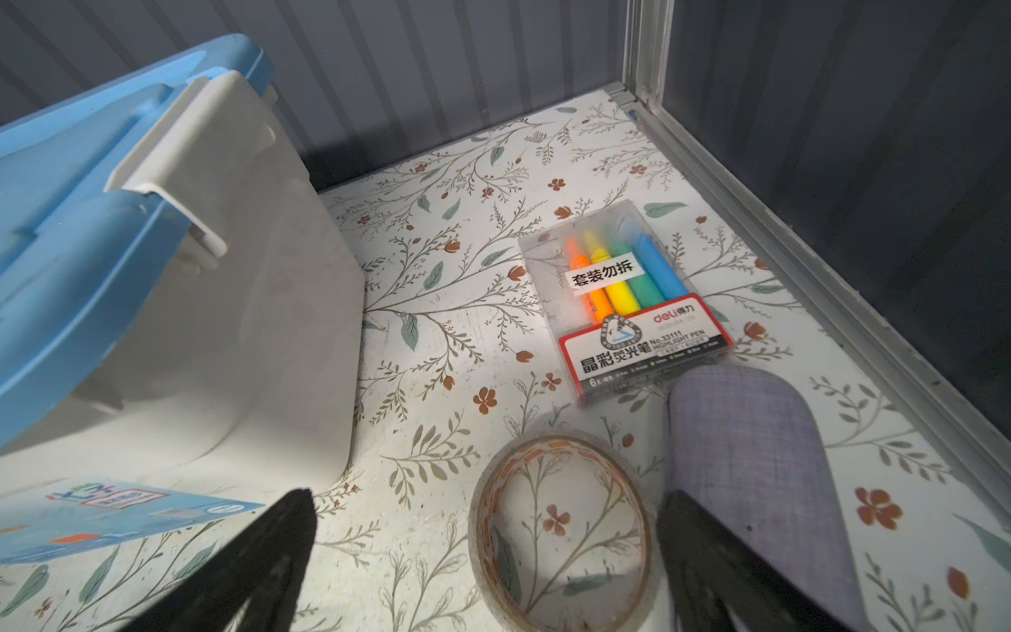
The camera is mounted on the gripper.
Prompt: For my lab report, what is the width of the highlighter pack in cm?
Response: ~9.4cm.

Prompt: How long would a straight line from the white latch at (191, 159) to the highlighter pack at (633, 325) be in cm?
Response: ~23.1cm.

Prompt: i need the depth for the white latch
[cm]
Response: ~13.2cm.

